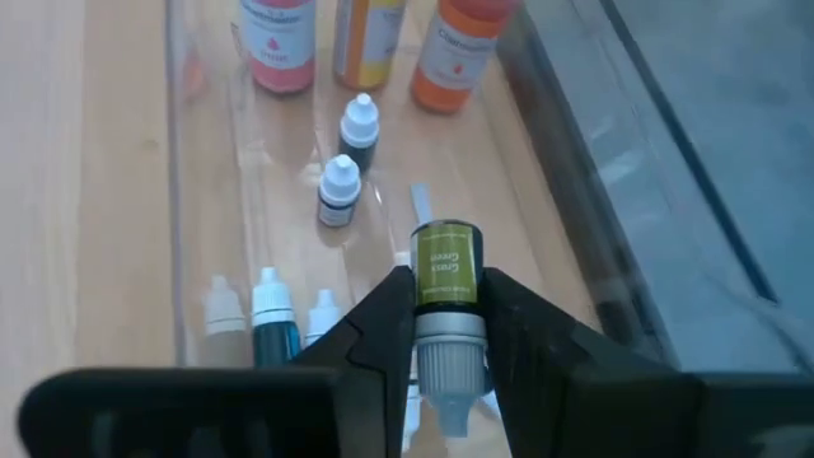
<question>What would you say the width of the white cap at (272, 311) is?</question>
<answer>0.5 inches</answer>
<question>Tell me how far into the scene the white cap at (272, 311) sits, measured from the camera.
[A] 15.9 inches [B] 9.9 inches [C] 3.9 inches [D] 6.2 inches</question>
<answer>[D]</answer>
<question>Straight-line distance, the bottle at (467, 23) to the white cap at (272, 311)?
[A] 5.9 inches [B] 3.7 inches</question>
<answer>[A]</answer>
